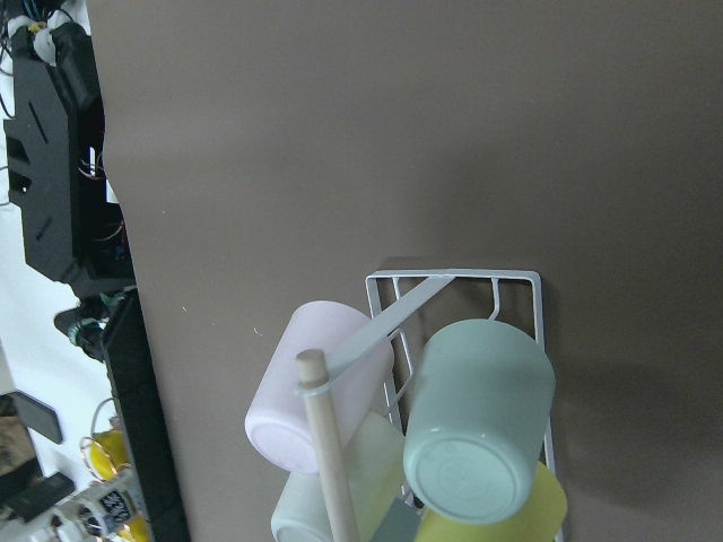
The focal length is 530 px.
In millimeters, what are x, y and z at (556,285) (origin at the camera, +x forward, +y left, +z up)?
(356, -131, -7)

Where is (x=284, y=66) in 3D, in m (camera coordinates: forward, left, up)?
(0.425, 0.063, 0.168)

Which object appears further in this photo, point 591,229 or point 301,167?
point 301,167

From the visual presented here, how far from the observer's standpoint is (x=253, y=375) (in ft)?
1.74

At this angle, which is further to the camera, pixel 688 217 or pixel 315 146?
pixel 315 146

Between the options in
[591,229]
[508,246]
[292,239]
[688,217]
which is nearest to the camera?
[688,217]

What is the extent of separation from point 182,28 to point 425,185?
270mm

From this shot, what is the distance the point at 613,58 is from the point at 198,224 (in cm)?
38.1

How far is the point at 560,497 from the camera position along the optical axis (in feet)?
1.01

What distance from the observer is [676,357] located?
32.9cm

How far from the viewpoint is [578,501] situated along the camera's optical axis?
1.265 feet

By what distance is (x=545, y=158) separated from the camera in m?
0.34

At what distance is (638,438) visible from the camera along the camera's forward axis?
1.157ft

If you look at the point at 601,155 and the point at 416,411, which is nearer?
the point at 416,411

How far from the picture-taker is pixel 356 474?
0.29 metres

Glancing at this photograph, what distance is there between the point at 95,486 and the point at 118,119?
0.47 m

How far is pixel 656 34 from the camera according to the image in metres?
0.30

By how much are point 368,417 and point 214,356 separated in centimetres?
28.7

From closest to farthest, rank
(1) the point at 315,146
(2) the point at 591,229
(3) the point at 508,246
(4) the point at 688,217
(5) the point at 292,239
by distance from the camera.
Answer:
(4) the point at 688,217, (2) the point at 591,229, (3) the point at 508,246, (1) the point at 315,146, (5) the point at 292,239

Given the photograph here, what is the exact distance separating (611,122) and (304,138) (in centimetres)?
22.9

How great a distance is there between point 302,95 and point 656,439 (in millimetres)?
359

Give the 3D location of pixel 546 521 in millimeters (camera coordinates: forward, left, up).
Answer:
(292, -102, -138)

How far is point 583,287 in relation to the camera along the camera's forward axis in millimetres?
347
